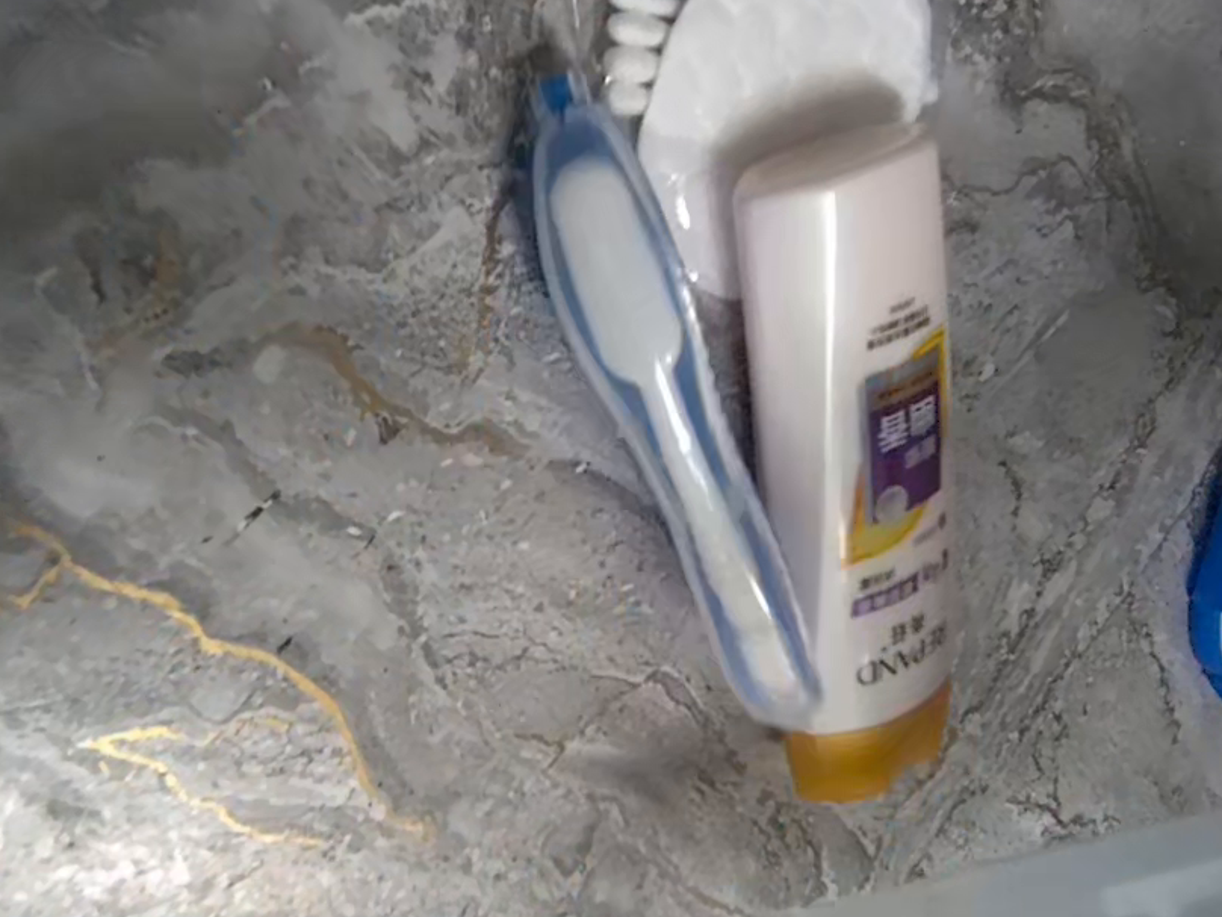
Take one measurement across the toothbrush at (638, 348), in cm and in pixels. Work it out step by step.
True span ≈ 11.6 cm
Endpoints: (545, 80), (769, 723)
Span in the image = √((769 − 545)² + (723 − 80)²) = 681 px
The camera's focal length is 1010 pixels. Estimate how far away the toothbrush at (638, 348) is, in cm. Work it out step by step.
Depth = focal length × true span / span in the image = 1010 × 11.6 / 681 = 17.2 cm
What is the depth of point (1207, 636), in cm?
30.1
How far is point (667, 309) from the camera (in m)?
0.161
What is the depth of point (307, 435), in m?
0.147
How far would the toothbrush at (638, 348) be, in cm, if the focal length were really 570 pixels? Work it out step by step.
Depth = focal length × true span / span in the image = 570 × 11.6 / 681 = 9.7 cm
